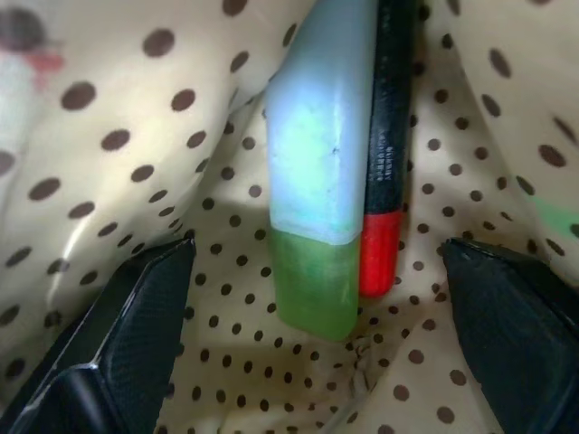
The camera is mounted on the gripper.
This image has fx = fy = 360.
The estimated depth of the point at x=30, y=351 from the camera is 3 in.
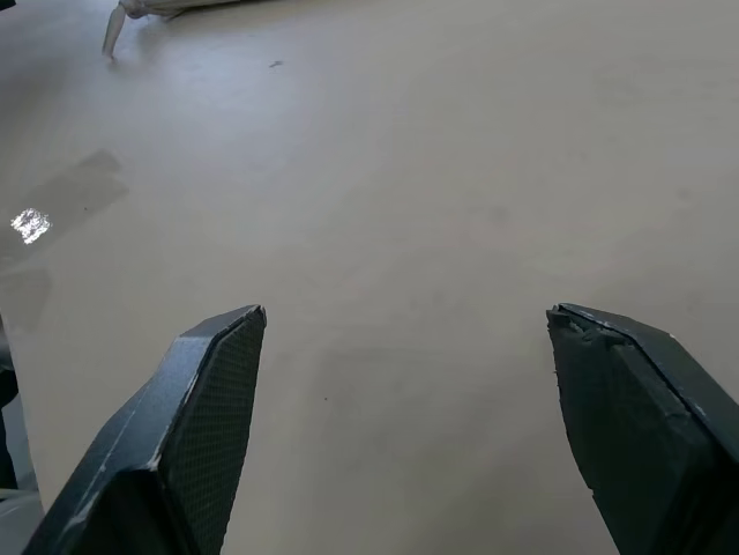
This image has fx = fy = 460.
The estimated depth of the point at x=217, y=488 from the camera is 3 in.
